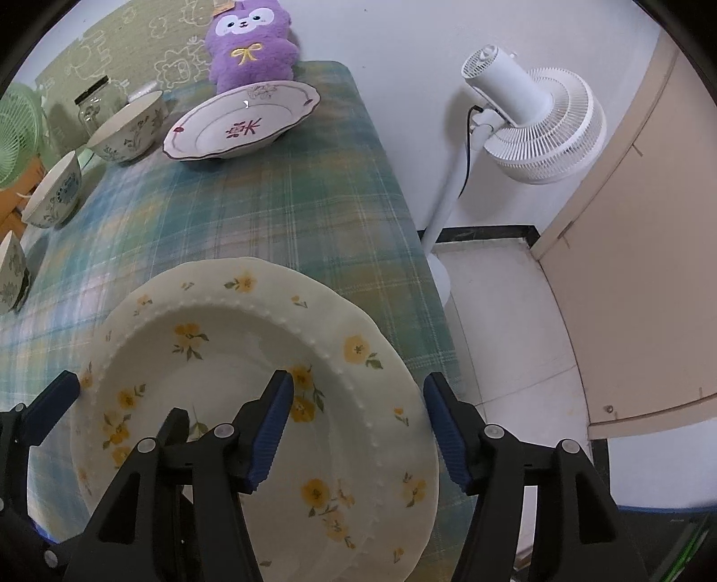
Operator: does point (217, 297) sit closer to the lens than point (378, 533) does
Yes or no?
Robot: No
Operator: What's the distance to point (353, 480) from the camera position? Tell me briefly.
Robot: Seen from the camera, point (353, 480) lies at a depth of 10.2 centimeters.
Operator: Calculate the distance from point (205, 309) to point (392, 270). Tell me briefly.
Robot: As the crow flies, point (205, 309) to point (392, 270) is 11.5 centimeters.
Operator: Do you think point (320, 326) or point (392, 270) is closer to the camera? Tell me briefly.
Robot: Measured from the camera, the closer of point (320, 326) and point (392, 270) is point (320, 326).
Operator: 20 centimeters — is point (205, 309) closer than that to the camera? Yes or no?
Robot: Yes
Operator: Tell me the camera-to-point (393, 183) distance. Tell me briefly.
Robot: From where the picture was taken, point (393, 183) is about 21.3 centimeters away.
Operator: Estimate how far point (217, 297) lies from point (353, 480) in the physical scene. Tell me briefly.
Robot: From point (353, 480) to point (217, 297) it is 10.5 centimeters.
